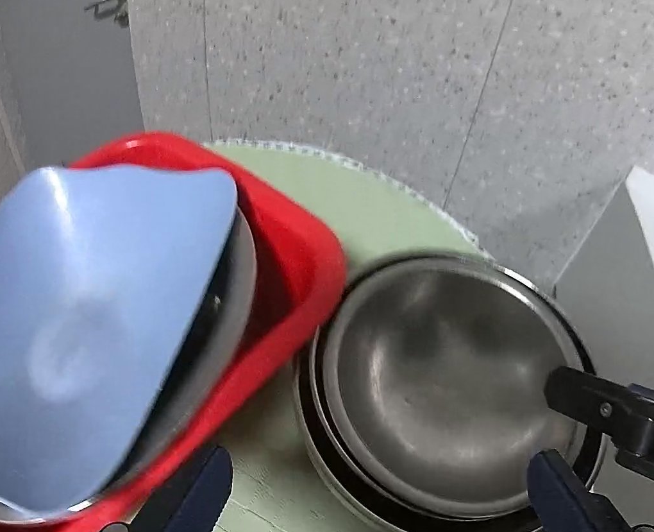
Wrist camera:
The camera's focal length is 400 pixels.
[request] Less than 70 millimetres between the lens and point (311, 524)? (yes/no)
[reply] No.
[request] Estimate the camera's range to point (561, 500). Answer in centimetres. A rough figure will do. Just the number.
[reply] 7
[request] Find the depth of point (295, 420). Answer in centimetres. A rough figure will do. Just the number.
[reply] 21
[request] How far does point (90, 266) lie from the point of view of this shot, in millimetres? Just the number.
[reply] 276
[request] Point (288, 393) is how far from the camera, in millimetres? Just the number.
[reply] 223
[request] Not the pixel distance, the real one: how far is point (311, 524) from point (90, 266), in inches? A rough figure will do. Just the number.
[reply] 10
